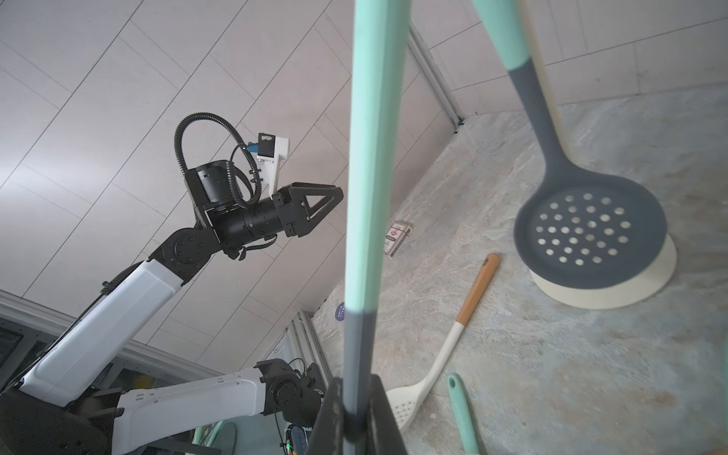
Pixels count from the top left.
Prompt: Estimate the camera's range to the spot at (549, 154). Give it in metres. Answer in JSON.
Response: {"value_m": 0.216}

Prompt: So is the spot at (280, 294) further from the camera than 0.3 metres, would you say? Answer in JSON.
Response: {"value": true}

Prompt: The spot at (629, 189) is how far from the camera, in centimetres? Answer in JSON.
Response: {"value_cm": 21.9}

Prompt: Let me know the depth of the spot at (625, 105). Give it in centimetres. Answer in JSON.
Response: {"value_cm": 42.4}

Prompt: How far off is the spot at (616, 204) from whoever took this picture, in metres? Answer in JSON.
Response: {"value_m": 0.226}

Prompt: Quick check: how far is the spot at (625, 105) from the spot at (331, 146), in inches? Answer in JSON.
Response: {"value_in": 23.2}

